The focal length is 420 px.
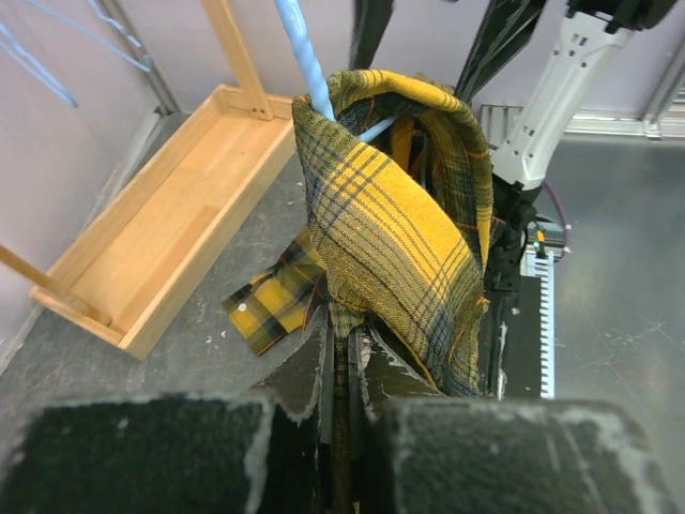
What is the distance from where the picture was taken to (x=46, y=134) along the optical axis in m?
0.714

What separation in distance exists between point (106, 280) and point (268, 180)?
0.339 m

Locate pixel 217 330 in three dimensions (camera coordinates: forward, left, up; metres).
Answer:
(0.656, 0.207, -0.116)

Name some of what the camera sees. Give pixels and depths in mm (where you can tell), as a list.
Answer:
- shirt (396, 214): 110 mm
- hanger (305, 59)

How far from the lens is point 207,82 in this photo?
94.4cm

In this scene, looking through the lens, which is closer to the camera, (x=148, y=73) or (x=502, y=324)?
(x=502, y=324)

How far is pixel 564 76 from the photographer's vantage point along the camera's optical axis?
0.457 meters

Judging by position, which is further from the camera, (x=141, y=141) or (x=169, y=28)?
(x=141, y=141)

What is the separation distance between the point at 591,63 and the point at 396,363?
0.482 meters

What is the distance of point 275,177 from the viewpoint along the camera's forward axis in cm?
81.4

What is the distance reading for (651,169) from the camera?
2.301ft

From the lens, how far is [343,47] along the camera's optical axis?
784mm

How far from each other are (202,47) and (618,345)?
921 millimetres

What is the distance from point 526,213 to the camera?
55.1 centimetres

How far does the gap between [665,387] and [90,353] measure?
82.7cm

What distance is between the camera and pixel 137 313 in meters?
0.688

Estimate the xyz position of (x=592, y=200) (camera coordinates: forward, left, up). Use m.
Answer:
(0.684, -0.402, 0.092)
